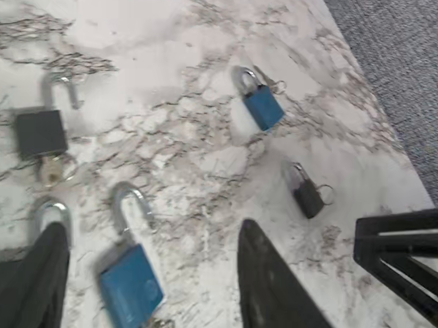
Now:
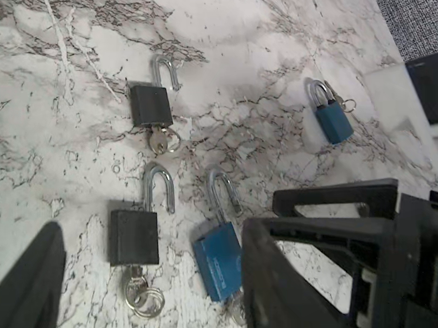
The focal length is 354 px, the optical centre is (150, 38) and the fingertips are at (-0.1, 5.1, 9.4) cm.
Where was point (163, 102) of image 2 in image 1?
[56, 127]
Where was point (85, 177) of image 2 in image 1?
out of view
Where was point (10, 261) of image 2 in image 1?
out of view
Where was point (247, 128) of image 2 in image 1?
[165, 133]
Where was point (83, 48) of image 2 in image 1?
out of view
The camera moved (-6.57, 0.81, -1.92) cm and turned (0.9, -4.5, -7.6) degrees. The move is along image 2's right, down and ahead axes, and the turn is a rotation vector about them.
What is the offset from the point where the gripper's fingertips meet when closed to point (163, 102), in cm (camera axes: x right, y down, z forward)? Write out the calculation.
Same point in image 1: (56, 127)
Lens distortion: small
With the camera's turn undone = (56, 127) rotated by (-0.9, 4.5, 7.6) degrees = (74, 120)
Parallax in x = 74 - 163 = -89 px
Pixels from centre = 74 - 150 = -76 px
Depth = (focal length * move right - pixels from centre * move ahead) / parallax = (354 * (-6.57) - (-76) * (-1.92)) / (-89) = (-2325.78 - 145.92) / (-89) = -2471.7 / (-89) = 27.8 cm
Right of the camera ~ 1.1 cm
Down from the camera ~ 4.7 cm
Offset = (right, down, depth) - fingertips = (1.1, 4.7, 27.8) - (-0.1, 5.1, 9.4) = (1.2, -0.4, 18.4) cm
If I closed now, would that point be between the fingertips? no
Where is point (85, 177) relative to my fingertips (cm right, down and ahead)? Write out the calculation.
Same point in image 1: out of view, so can't triangulate
Depth ~ 22.5 cm
Right of the camera ~ -4.1 cm
Down from the camera ~ 8.3 cm
Offset = (right, down, depth) - fingertips = (-4.1, 8.3, 22.5) - (-0.1, 5.1, 9.4) = (-4.0, 3.2, 13.1) cm
If I closed now, would that point be between the fingertips? no
